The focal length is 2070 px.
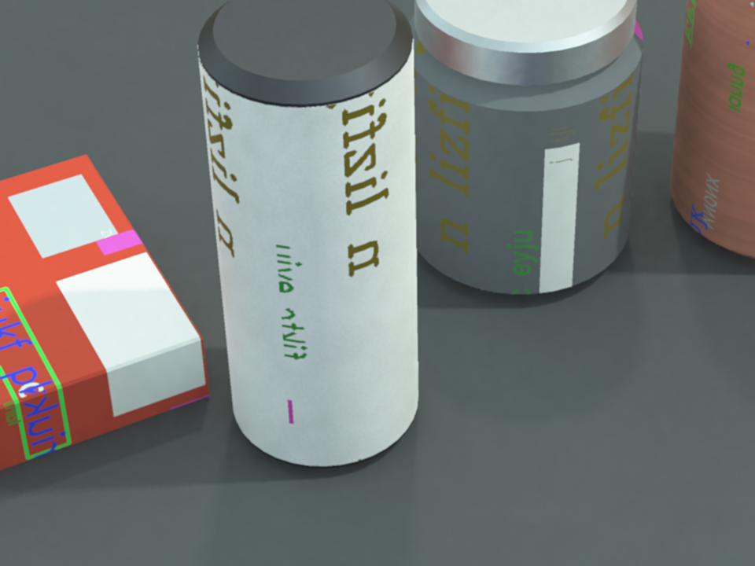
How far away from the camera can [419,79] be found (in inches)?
23.29

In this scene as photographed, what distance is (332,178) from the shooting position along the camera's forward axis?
0.505 metres

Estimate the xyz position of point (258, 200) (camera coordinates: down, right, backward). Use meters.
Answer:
(-0.021, -0.030, -0.513)

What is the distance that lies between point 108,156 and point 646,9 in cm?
20.3

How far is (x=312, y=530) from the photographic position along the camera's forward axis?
0.562 meters

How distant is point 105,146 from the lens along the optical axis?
69.0cm

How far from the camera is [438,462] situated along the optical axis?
1.900 ft

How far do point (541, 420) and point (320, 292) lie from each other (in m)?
0.095

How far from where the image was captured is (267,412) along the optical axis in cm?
56.5

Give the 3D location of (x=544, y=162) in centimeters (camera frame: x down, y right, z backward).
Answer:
(-3.4, 4.8, -58.8)

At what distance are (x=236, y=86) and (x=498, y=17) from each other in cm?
10.9

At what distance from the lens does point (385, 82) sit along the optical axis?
49.6 centimetres

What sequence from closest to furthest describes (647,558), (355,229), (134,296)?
(355,229) < (647,558) < (134,296)

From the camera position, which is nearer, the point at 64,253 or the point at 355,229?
the point at 355,229

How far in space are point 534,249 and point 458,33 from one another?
0.244 ft

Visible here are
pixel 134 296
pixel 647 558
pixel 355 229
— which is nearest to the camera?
pixel 355 229

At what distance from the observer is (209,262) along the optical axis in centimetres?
64.5

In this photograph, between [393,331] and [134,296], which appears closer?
[393,331]

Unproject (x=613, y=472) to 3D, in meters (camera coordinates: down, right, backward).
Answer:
(0.053, 0.066, -0.575)

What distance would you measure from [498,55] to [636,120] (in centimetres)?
6.2

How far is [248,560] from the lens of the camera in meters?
0.554

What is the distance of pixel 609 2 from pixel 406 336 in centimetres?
11.1

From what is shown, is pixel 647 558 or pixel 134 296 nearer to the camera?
pixel 647 558
